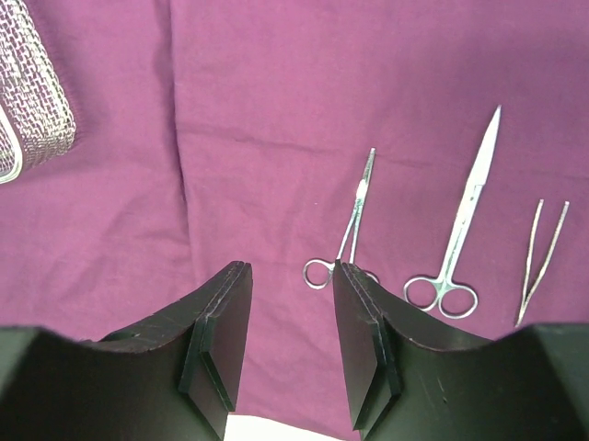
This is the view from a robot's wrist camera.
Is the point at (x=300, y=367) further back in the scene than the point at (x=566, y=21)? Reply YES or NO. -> YES.
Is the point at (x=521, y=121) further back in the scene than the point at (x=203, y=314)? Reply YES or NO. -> YES.
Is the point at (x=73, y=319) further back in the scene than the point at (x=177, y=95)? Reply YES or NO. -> YES.
